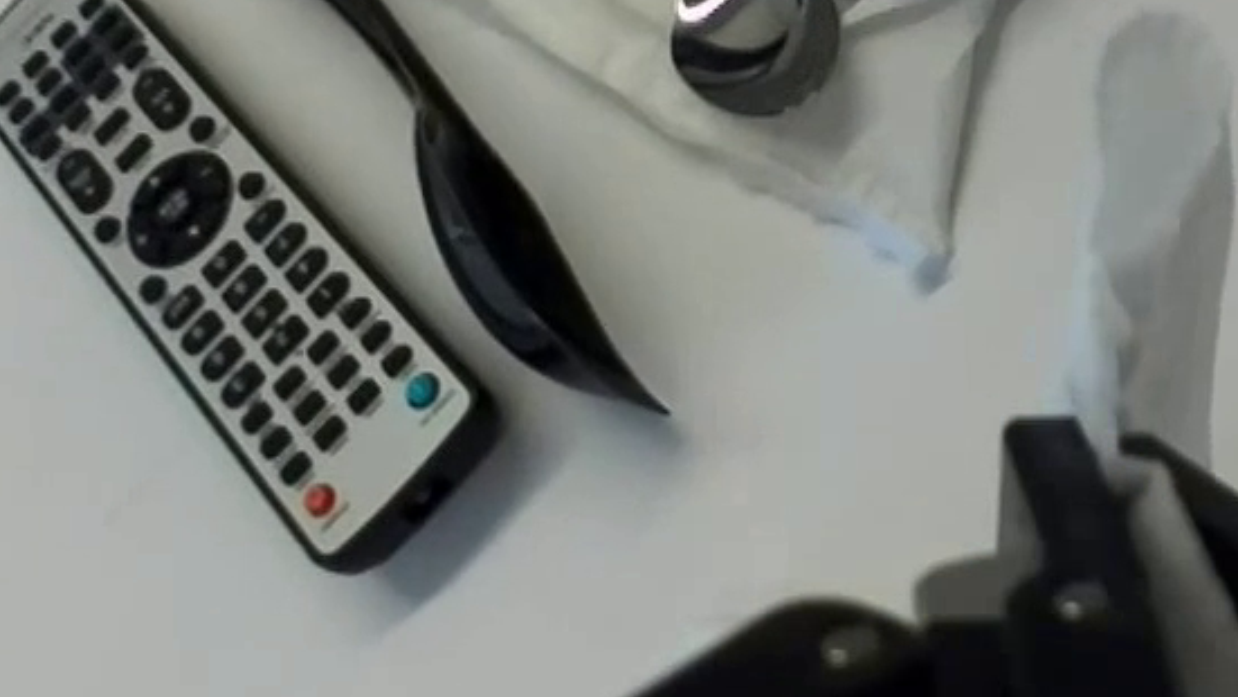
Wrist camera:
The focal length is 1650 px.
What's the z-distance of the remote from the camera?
14.2 inches
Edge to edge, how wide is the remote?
2.0 inches
